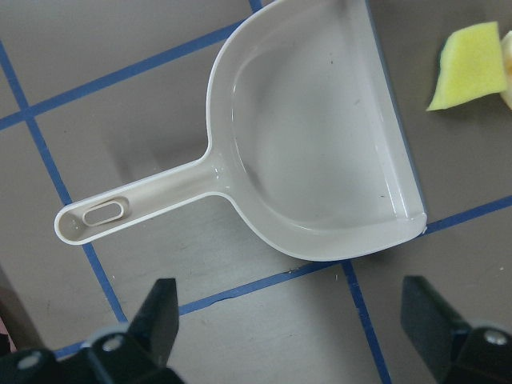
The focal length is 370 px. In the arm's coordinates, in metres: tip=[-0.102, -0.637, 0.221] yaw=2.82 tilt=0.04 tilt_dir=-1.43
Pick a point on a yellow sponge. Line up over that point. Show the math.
Yellow sponge: pixel (472, 75)
Where the gripper would land: (283, 195)
Error right in the picture ≈ 0.156 m
Error up in the picture ≈ 0.105 m
Picture right, in the arm's axes = (cos(yaw), sin(yaw)) = (cos(2.82), sin(2.82)) = (-0.949, 0.316)
Picture up, in the arm's axes = (-sin(yaw), cos(yaw)) = (-0.316, -0.949)
Move = error right × picture right + error up × picture up = 0.156 × (-0.949, 0.316) + 0.105 × (-0.316, -0.949) = (-0.181, -0.050) m
Target = tip + move = (-0.102, -0.637) + (-0.181, -0.050) = (-0.283, -0.687) m
Length of the move = √((-0.181)² + (-0.050)²) = 0.188 m
Lined up to begin with (within 0.02 m)? 0.188 ≥ 0.02, so no
